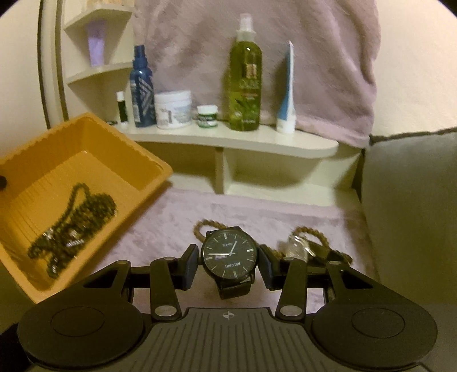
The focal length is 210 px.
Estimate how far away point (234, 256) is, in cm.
12.7
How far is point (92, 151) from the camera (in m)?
0.343
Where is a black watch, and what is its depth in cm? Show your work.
Position in the image: (229, 251)
Edge pixels: (204, 267), (257, 257)
Apparent span = sqrt((257 - 204)^2 + (267 - 257)^2) = 54 px
True span: about 3.3 cm
Depth = focal length * true span / apparent span = 210 * 3.3 / 54 = 12.8 cm
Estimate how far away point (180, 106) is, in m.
0.320
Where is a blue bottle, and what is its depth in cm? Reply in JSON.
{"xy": [142, 88], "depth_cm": 32.0}
